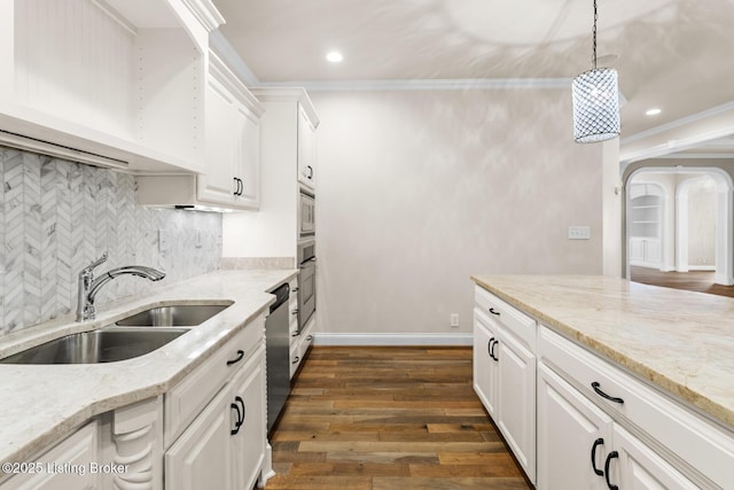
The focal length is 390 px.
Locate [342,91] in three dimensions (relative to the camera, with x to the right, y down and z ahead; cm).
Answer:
(-25, -156, 392)

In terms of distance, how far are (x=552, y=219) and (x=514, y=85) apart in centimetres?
141

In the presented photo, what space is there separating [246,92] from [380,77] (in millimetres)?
1599

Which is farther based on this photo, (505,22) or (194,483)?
(505,22)

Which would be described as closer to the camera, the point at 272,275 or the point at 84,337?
the point at 84,337

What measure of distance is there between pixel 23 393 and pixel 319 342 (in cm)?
324

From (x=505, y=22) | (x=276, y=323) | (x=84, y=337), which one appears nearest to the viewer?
(x=84, y=337)

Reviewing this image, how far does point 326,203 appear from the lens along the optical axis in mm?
3947

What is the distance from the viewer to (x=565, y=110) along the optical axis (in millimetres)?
3906

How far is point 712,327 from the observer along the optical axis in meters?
1.26

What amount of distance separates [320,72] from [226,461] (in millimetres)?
3334

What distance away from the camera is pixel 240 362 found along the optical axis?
60.2 inches

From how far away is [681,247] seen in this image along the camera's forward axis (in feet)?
34.1

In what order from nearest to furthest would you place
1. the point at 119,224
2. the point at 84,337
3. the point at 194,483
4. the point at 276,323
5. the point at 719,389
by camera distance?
the point at 719,389 → the point at 194,483 → the point at 84,337 → the point at 119,224 → the point at 276,323

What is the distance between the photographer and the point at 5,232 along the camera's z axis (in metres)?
1.26

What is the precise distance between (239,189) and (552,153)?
309 cm

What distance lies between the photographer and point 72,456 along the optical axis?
75cm

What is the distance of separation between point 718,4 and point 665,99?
212cm

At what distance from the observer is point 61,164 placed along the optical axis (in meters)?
1.50

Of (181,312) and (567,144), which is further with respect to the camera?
(567,144)

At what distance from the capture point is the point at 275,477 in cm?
192

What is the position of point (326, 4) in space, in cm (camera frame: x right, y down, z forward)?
(-27, -161, 258)

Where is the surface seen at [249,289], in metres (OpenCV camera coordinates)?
(-0.66, 0.25, 2.18)
